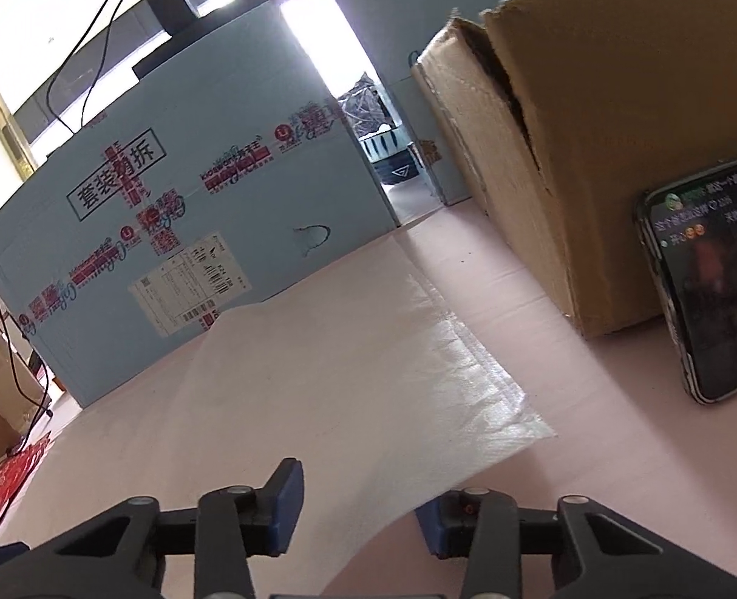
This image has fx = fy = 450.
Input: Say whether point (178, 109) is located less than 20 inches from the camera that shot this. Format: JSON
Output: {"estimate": true}
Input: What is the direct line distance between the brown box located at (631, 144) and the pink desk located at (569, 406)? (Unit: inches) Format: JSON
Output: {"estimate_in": 4.0}
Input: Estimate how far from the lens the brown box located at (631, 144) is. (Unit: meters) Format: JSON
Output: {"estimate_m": 0.125}
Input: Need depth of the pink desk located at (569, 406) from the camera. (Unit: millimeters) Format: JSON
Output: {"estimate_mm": 162}
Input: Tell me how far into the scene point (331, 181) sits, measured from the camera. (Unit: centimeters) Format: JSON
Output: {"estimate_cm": 44.8}
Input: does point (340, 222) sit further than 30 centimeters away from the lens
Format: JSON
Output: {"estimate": true}
